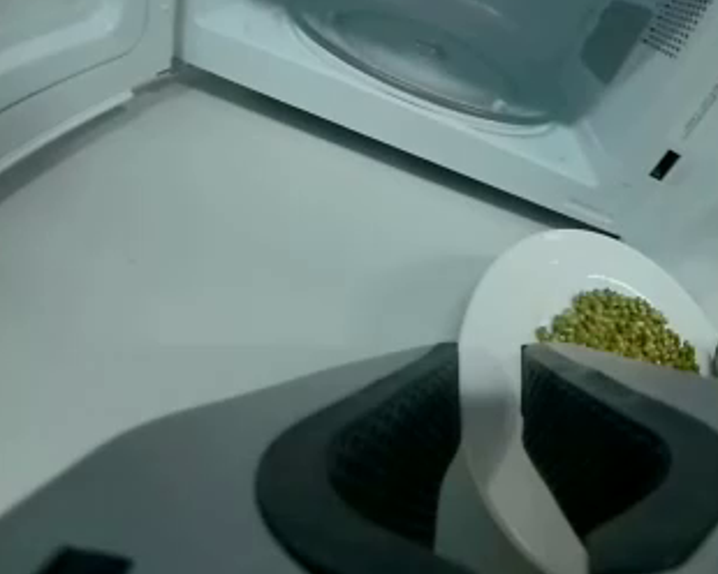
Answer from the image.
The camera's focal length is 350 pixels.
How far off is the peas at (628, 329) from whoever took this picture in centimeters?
12.7 cm.
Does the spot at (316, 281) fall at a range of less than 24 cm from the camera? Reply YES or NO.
YES.
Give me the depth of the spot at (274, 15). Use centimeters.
21.0 cm.
